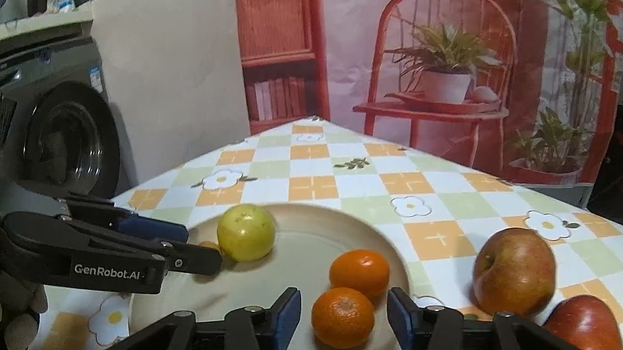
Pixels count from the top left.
**Starting at the tangerine at (x=342, y=317) in the picture, which horizontal direction leads toward the green fruit at (x=244, y=227), right or left?**
left

**If I want to set a napkin beside the tangerine at (x=342, y=317) on the side facing the green fruit at (x=244, y=227), which side of the tangerine at (x=342, y=317) is that in the image, left or right?**
left

**Scanning the photo from top to bottom, which of the tangerine at (x=342, y=317) or the green fruit at (x=244, y=227) would you reach first?**
the green fruit

